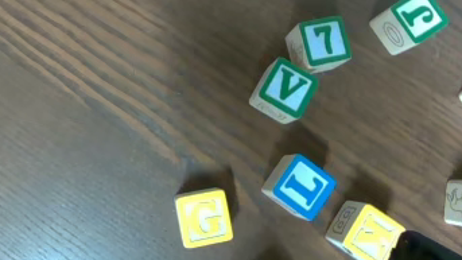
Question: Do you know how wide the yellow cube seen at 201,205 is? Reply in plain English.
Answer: The yellow cube seen at 201,205 is approximately 3.1 cm in width.

